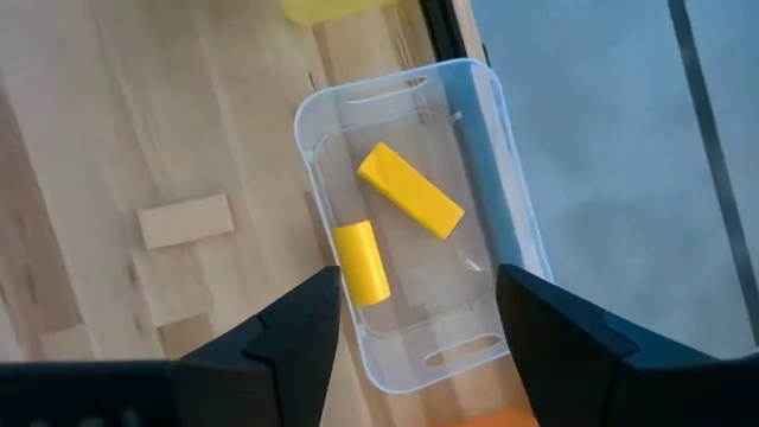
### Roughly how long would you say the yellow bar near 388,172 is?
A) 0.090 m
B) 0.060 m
A) 0.090 m

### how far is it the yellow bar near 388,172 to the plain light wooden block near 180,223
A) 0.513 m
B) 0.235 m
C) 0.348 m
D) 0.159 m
D) 0.159 m

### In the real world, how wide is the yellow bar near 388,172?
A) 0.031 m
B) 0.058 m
A) 0.031 m

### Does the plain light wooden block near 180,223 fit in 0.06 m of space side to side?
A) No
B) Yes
B) Yes

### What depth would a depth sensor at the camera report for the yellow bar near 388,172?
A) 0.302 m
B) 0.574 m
A) 0.302 m

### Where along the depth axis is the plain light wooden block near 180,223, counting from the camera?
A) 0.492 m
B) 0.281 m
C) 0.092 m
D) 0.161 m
B) 0.281 m

